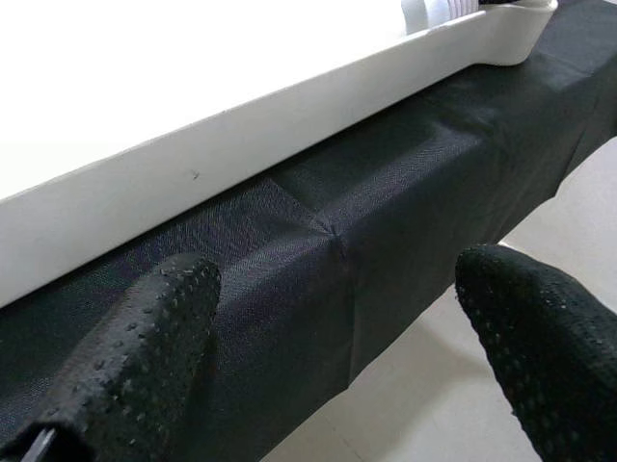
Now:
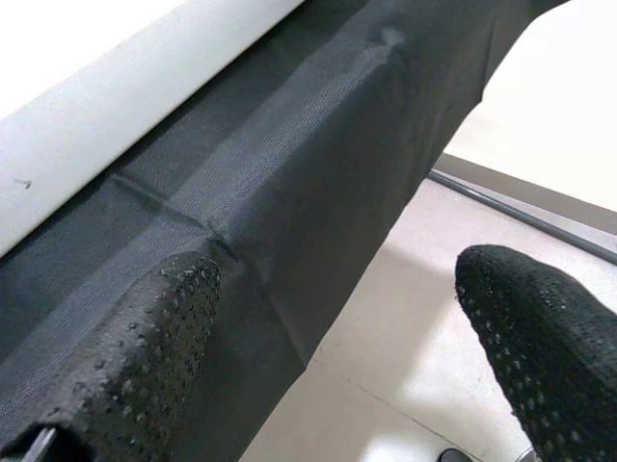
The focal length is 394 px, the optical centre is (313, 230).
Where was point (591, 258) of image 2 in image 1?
hidden
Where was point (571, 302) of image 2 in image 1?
on the gripper
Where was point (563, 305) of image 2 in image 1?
on the gripper
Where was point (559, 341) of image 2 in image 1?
on the gripper
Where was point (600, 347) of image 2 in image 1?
on the gripper
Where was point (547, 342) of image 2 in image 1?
on the gripper
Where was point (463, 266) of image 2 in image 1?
on the gripper
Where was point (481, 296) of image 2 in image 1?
on the gripper
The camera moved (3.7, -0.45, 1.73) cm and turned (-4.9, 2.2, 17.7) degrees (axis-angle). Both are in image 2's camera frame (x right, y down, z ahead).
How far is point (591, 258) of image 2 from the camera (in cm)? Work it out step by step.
In image 1: hidden, so can't triangulate
Depth by eye ≈ 85.5 cm
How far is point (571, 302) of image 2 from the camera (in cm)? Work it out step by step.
In image 1: it moves with the camera, so can't triangulate
Depth by eye ≈ 6.7 cm
